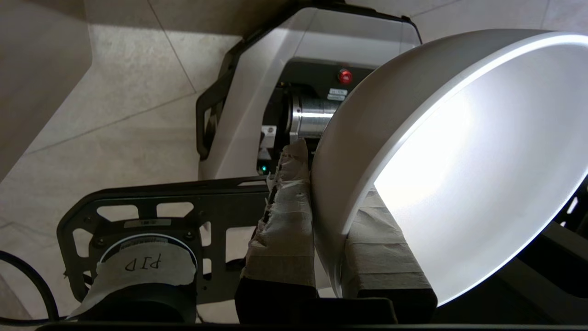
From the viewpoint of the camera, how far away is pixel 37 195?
90.3cm

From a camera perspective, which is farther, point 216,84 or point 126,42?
point 126,42

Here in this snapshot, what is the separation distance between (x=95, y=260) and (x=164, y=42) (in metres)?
0.612

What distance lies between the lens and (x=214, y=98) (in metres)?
0.618

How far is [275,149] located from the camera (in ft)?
2.447

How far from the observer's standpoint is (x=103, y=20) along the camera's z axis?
673 mm

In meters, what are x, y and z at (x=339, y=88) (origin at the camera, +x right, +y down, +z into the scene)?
(0.099, -0.174, 0.644)

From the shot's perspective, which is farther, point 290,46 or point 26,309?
point 26,309

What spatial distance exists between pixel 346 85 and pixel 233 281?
0.459 meters

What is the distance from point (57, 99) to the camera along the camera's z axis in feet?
1.670

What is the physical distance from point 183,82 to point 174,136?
171mm

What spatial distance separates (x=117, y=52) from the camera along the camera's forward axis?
0.718 m

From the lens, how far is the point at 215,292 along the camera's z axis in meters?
0.364

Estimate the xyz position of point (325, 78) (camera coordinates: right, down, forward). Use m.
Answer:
(0.065, -0.189, 0.618)

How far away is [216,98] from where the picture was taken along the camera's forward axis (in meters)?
0.618

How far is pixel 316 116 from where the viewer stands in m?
0.704

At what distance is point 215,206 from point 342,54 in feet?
1.398

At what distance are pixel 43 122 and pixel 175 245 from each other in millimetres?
361

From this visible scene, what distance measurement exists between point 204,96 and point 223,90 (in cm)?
4.2

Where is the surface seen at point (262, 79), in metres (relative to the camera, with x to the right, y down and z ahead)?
(-0.060, -0.177, 0.586)

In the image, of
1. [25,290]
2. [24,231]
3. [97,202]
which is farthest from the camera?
[25,290]

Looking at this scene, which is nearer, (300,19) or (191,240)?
(191,240)

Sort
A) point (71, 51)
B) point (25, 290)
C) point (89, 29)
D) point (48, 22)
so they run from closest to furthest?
1. point (48, 22)
2. point (71, 51)
3. point (89, 29)
4. point (25, 290)
